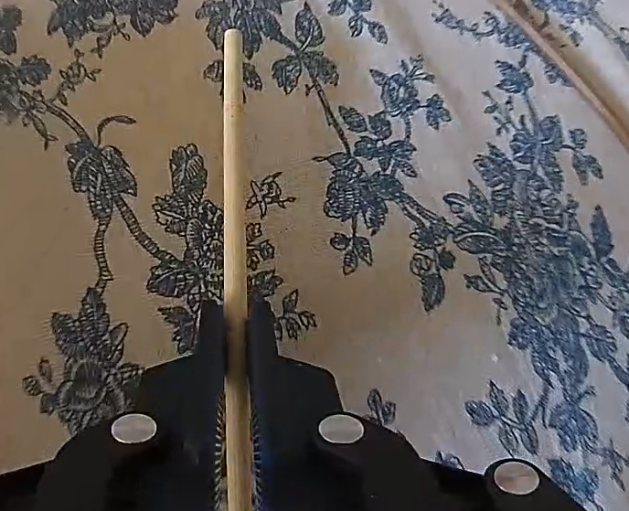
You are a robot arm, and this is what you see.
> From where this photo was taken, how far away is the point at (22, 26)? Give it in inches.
6.3 inches
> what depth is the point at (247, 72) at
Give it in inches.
6.7 inches
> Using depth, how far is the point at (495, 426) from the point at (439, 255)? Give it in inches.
2.1 inches
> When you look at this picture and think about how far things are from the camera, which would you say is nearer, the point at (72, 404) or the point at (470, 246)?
The point at (72, 404)
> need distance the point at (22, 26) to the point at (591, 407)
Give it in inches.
8.8 inches
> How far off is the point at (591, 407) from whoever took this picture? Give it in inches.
6.2 inches
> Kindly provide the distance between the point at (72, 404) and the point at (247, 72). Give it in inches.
4.4 inches
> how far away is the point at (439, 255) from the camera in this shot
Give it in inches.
6.4 inches
